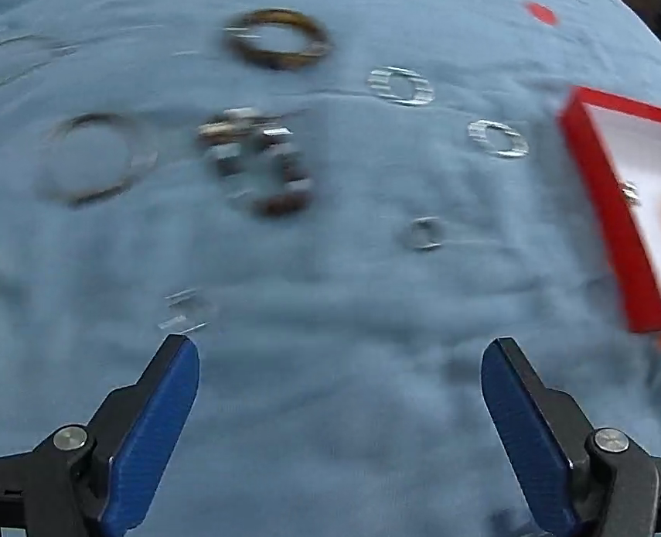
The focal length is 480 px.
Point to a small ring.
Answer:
(424, 233)

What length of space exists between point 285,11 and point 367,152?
156 mm

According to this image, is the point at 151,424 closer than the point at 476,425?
Yes

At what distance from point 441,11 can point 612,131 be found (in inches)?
8.01

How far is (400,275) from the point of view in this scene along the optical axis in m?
0.25

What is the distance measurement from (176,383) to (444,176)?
0.23 meters

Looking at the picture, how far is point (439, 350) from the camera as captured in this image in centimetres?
23.4

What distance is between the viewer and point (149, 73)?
292mm

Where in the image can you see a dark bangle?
[277,41]

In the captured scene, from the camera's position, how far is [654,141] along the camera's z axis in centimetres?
37.2

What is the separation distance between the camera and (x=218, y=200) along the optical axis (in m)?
0.26

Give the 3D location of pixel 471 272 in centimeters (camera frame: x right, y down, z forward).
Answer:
(7.9, 0.3, 25.7)

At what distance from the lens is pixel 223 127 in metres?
0.28

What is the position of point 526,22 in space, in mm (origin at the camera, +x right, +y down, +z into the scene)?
(217, -266, 442)

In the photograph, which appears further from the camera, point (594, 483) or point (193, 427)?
point (193, 427)

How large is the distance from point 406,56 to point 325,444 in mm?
297

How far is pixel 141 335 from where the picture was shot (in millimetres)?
217

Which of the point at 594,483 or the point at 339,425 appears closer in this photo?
the point at 594,483

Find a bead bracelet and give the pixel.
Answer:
(257, 167)

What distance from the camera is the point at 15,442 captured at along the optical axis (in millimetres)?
177

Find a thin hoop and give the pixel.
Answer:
[92, 157]
